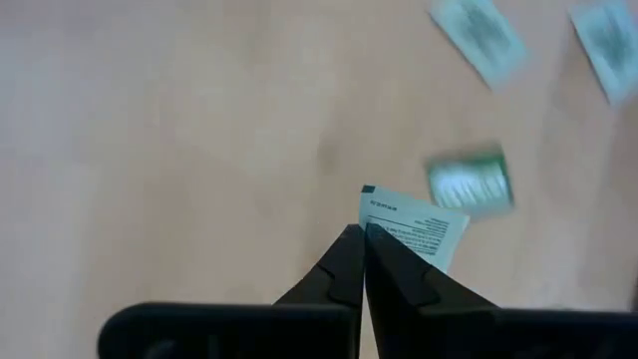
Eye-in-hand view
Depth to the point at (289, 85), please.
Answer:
It's 203 mm away.
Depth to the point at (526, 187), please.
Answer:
It's 212 mm away.
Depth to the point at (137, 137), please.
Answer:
It's 202 mm away.
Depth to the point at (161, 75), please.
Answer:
It's 200 mm away.
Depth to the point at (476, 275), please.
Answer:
It's 214 mm away.
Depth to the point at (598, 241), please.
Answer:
It's 216 mm away.
